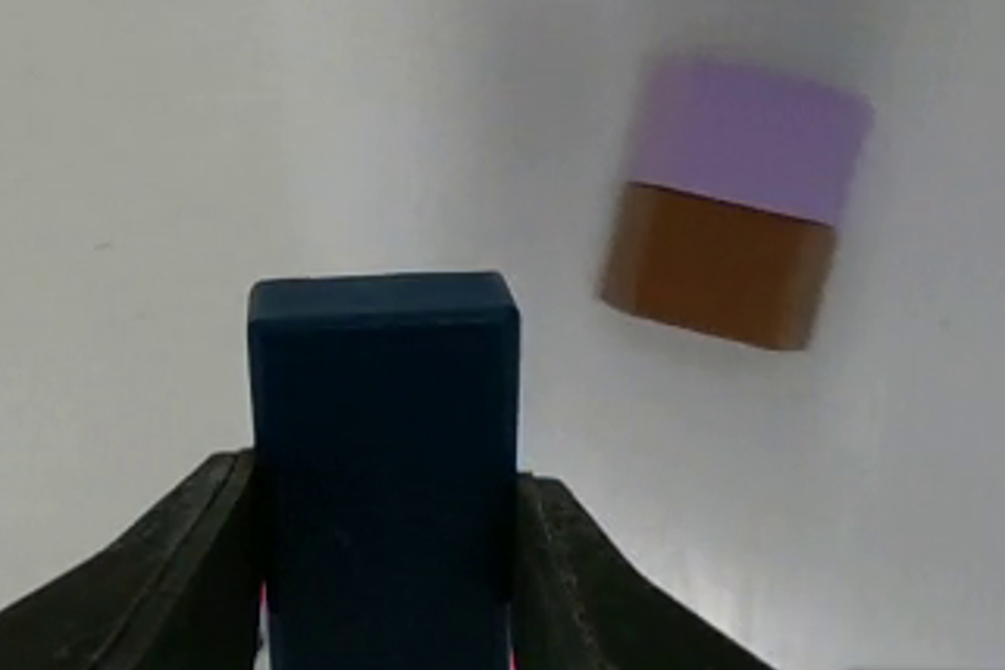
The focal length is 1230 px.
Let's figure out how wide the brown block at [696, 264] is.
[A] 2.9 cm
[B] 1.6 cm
A

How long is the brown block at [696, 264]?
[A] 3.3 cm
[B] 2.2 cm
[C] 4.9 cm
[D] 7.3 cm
C

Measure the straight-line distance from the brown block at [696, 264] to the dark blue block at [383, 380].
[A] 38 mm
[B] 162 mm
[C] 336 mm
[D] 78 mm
B

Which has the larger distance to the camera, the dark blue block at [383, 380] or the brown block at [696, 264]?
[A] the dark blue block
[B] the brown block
B

